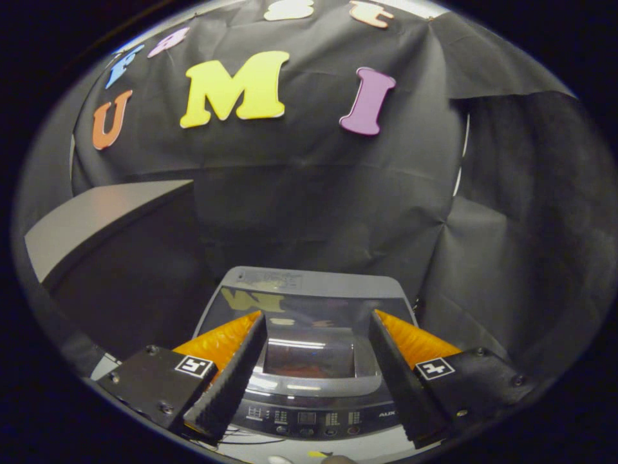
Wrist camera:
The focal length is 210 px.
Along the camera's viewing axis, the spot at (324, 290) is 0.35 m out.
The spot at (187, 280) sits 0.31 m from the camera.
Measured from the camera, the spot at (274, 257) is 0.84 m away.
